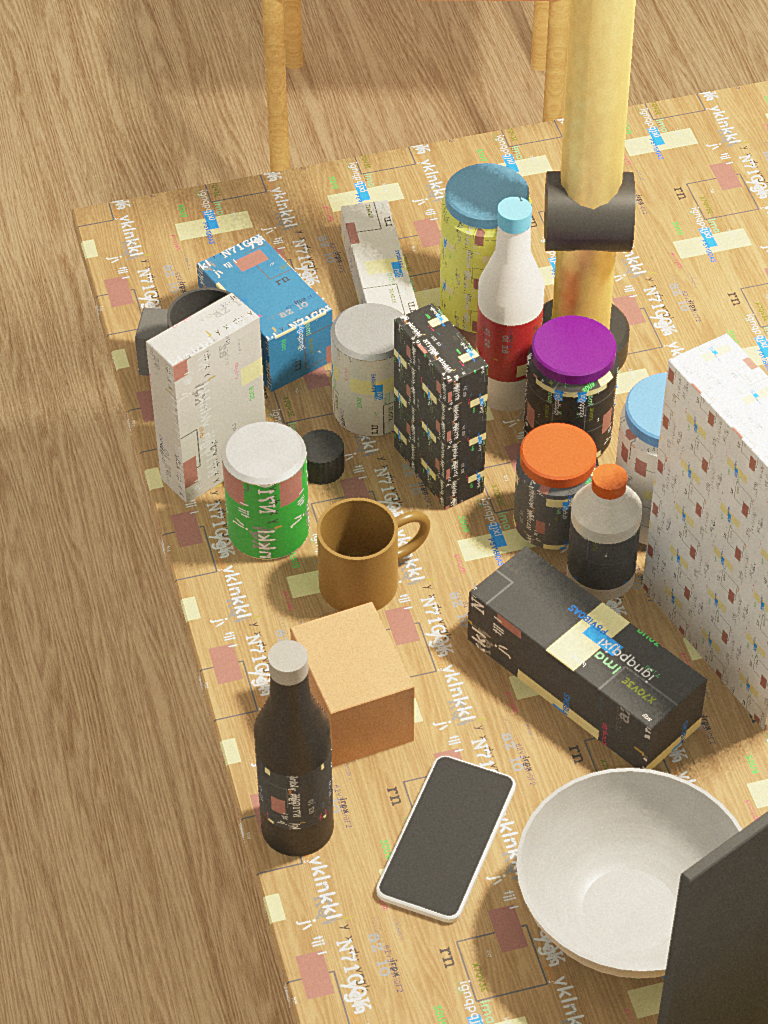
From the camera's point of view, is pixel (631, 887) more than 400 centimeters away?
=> no
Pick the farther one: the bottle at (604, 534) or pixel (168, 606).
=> pixel (168, 606)
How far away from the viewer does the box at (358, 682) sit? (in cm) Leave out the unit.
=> 206
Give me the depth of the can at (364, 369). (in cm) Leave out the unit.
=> 227
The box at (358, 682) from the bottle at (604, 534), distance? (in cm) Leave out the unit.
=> 26
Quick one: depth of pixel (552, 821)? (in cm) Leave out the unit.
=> 201
